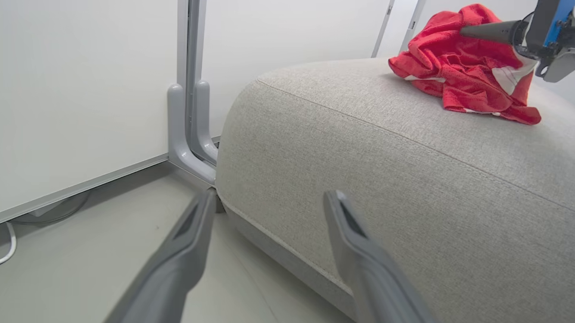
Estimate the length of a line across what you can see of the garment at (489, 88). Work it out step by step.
Actual size ~ 17.8 cm
Endpoints: (426, 25), (524, 123)
Size in the image = sqrt((524 - 426)**2 + (123 - 25)**2) = 139 px
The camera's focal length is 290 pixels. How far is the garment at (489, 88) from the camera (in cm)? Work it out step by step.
Depth = focal length * actual size / size in the image = 290 * 17.8 / 139 = 37.1 cm
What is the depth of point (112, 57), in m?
0.497
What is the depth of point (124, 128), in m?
0.578
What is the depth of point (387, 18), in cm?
135.8
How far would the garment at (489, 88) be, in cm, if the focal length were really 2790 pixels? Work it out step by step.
Depth = focal length * actual size / size in the image = 2790 * 17.8 / 139 = 357.3 cm
